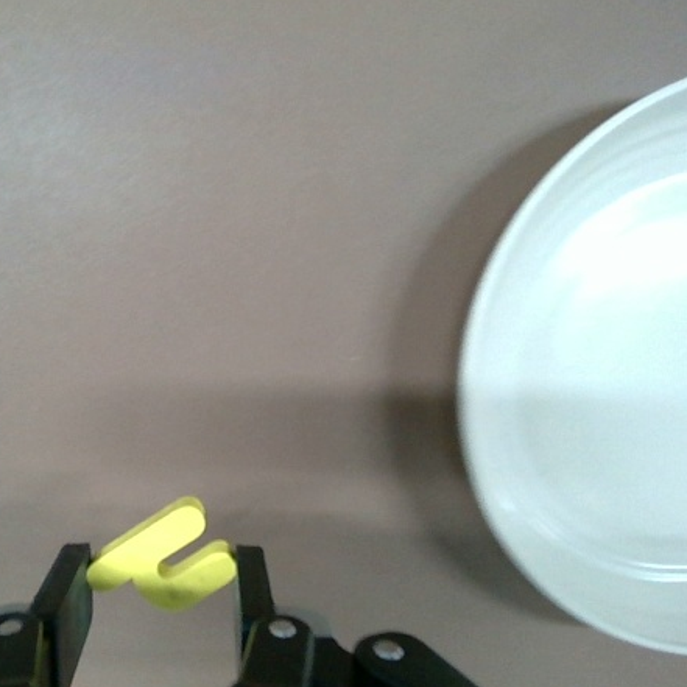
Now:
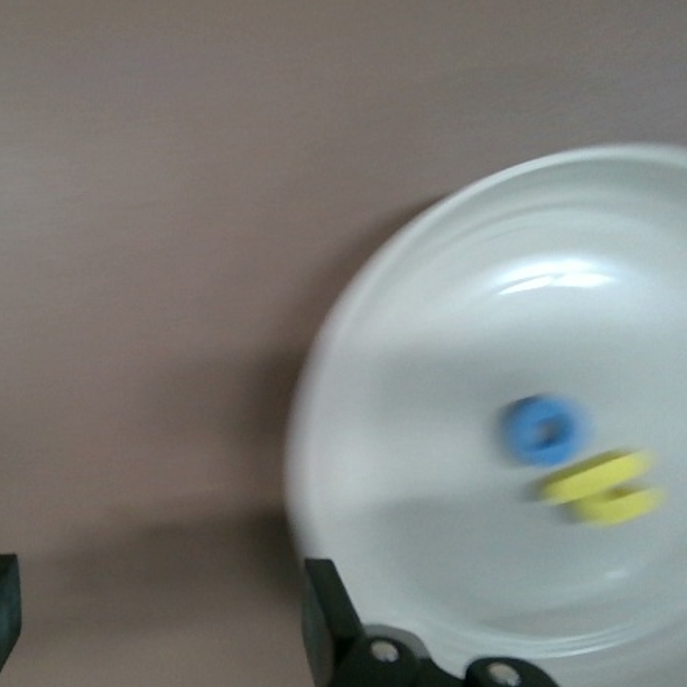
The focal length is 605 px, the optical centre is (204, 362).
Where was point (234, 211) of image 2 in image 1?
[423, 76]
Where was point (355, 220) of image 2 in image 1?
[541, 109]
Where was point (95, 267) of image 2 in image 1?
[272, 108]
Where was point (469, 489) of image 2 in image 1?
[599, 402]
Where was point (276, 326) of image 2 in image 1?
[442, 203]
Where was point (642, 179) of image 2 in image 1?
out of view
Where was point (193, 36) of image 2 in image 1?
out of view
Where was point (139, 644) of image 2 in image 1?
[238, 512]
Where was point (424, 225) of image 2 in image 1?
[627, 112]
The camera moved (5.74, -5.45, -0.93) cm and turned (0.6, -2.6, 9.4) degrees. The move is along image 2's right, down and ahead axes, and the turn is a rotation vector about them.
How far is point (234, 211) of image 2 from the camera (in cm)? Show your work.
Same point in image 1: (423, 76)
Lens distortion: small
With the camera's turn undone = (423, 76) rotated by (-0.6, 2.6, -9.4) degrees = (403, 45)
Disparity in x = 403 − 234 = 169 px
Pixels from centre = 403 − 204 = 199 px
Depth = (focal length × move right − pixels from centre × move ahead) / disparity = (605 × 5.74 − 199 × (-0.93)) / 169 = (3472.7 − (-185.07)) / 169 = 3657.77 / 169 = 21.6 cm
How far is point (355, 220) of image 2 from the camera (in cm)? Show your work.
Same point in image 1: (541, 109)
Lens distortion: small
With the camera's turn undone = (541, 109) rotated by (-0.6, 2.6, -9.4) degrees = (529, 55)
Disparity in x = 529 − 355 = 174 px
Pixels from centre = 529 − 204 = 325 px
Depth = (focal length × move right − pixels from centre × move ahead) / disparity = (605 × 5.74 − 325 × (-0.93)) / 174 = (3472.7 − (-302.25)) / 174 = 3774.95 / 174 = 21.7 cm
